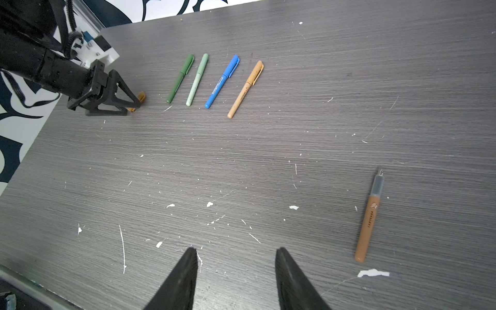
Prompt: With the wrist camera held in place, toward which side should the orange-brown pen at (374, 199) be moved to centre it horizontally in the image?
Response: Left

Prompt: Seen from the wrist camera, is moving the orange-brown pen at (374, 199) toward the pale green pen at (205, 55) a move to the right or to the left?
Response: Left

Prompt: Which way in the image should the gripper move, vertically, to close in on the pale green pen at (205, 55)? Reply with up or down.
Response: Up

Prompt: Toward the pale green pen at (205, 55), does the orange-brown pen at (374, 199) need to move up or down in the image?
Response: Up

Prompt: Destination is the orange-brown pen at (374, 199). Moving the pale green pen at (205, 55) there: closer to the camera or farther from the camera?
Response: Closer

